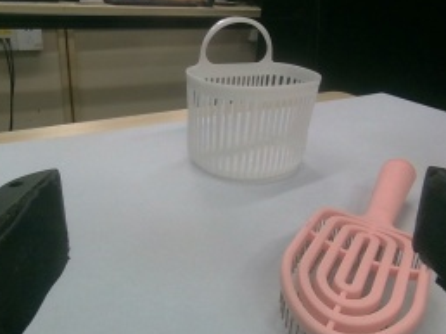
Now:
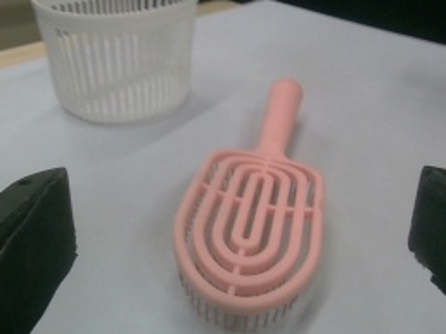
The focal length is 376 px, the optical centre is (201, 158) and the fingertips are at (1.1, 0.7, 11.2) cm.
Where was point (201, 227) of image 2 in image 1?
[307, 267]
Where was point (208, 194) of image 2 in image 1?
[315, 241]
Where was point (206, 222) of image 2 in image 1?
[312, 264]
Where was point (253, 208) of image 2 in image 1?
[357, 260]
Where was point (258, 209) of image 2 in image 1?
[362, 263]
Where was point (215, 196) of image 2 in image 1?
[321, 244]
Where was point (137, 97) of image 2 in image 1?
[256, 160]
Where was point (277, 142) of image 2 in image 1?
[385, 212]
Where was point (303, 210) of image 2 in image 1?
[408, 270]
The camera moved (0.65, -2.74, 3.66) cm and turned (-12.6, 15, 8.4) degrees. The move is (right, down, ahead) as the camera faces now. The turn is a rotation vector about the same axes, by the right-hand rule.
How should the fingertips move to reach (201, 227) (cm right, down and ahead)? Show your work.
In image 1: (307, 267)
Lens distortion: small
Without the rotation = (307, 267) rotated by (12.6, -15, -8.4) degrees = (212, 170)
Disparity in y = 170 - 227 = -57 px
Pixels from centre = 170 - 158 = 12 px
Depth = (focal length * move down - pixels from centre * move ahead) / disparity = (376 * (-2.74) - 12 * 3.66) / (-57) = (-1030.24 - 43.92) / (-57) = -1074.16 / (-57) = 18.8 cm
Right of the camera = (x - centre x) * depth / focal length = (201 - 201) * 18.8 / 376 = 0.0 cm
Down from the camera = (y - centre y) * depth / focal length = (227 - 158) * 18.8 / 376 = 3.5 cm
From the fingertips = (right, down, depth) - fingertips = (0.0, 3.5, 18.8) - (1.1, 0.7, 11.2) = (-1.1, 2.8, 7.6) cm
Between the fingers? no
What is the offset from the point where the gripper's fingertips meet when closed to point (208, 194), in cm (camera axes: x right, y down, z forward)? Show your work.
In image 1: (315, 241)
Lens distortion: small
Without the rotation = (315, 241) rotated by (12.6, -15, -8.4) degrees = (216, 146)
Disparity in y = 146 - 194 = -48 px
Pixels from centre = 146 - 158 = -12 px
Depth = (focal length * move down - pixels from centre * move ahead) / disparity = (376 * (-2.74) - (-12) * 3.66) / (-48) = (-1030.24 - (-43.92)) / (-48) = -986.32 / (-48) = 20.5 cm
Right of the camera = (x - centre x) * depth / focal length = (208 - 201) * 20.5 / 376 = 0.4 cm
Down from the camera = (y - centre y) * depth / focal length = (194 - 158) * 20.5 / 376 = 2.0 cm
From the fingertips = (right, down, depth) - fingertips = (0.4, 2.0, 20.5) - (1.1, 0.7, 11.2) = (-0.7, 1.3, 9.3) cm
Between the fingers? no
